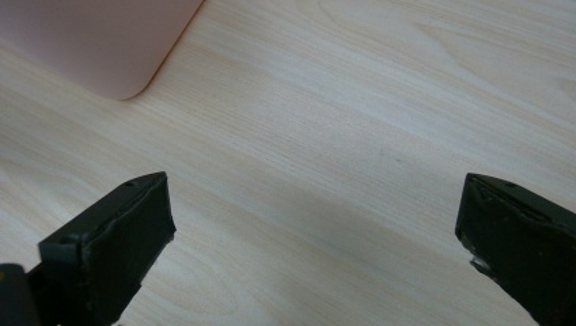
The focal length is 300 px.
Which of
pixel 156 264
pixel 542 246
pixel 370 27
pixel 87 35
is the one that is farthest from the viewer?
pixel 370 27

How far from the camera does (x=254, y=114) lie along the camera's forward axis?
178mm

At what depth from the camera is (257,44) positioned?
0.190 m

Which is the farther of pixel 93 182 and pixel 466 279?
pixel 93 182

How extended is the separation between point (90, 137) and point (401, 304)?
0.204 metres

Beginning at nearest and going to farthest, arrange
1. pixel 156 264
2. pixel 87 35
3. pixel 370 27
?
pixel 87 35 < pixel 156 264 < pixel 370 27

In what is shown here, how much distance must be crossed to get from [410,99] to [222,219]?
0.129m

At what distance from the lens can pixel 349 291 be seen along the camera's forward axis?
0.493 feet

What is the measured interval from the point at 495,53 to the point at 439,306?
14.8 centimetres

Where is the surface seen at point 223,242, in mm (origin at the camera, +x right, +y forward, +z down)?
(-35, 162, 44)

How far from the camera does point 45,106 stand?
19.2cm

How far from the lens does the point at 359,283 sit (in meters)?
0.151

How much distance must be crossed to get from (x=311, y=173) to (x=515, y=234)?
0.106 metres

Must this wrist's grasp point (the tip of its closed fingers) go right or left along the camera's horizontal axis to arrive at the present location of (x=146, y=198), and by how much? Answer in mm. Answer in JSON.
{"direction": "left", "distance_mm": 46}

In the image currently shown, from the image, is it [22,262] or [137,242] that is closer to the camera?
[137,242]

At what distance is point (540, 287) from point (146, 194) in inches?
3.76

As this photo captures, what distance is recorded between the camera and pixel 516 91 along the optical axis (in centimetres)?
16.8

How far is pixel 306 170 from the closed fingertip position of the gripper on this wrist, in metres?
0.055

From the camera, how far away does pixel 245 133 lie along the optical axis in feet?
0.577

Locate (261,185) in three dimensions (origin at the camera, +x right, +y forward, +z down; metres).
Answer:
(-0.015, 0.167, 0.013)

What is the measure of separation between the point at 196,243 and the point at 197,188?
0.031 meters

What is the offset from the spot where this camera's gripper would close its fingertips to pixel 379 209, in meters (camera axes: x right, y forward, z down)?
(0.041, 0.046, 0.019)

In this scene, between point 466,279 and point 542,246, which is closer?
point 542,246

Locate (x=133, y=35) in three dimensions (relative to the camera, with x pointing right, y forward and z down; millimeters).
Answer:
(-85, 161, -70)

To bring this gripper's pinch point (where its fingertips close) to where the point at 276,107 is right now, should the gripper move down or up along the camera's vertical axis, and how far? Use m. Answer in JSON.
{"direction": "up", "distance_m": 0.039}

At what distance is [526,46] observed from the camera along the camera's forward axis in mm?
175

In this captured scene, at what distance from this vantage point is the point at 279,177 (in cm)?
16.8
